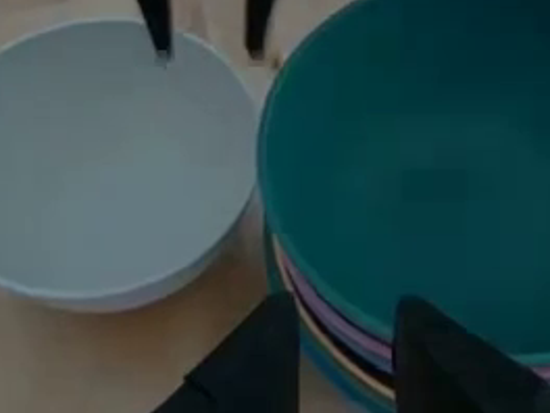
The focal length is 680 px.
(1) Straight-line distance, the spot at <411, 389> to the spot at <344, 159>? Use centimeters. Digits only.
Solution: 19.7
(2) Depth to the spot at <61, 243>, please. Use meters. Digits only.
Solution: 0.340
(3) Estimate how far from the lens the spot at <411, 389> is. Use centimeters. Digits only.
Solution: 8.8
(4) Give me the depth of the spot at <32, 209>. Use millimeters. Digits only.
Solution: 338
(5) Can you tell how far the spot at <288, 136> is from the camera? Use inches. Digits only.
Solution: 10.0
